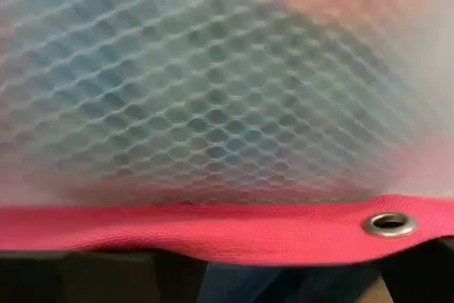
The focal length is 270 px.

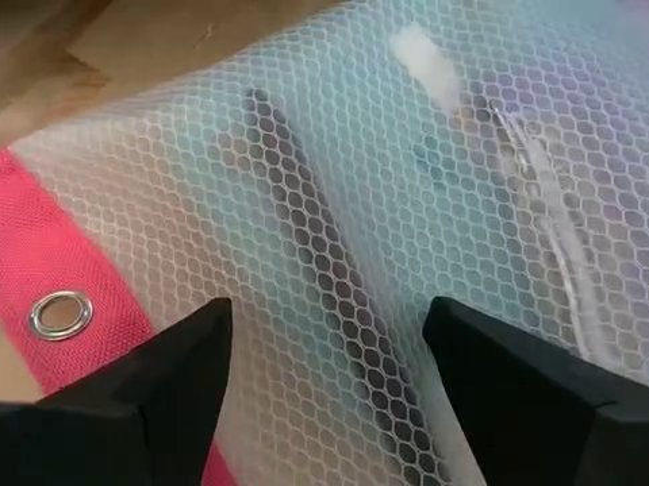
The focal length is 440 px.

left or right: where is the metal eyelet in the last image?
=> left
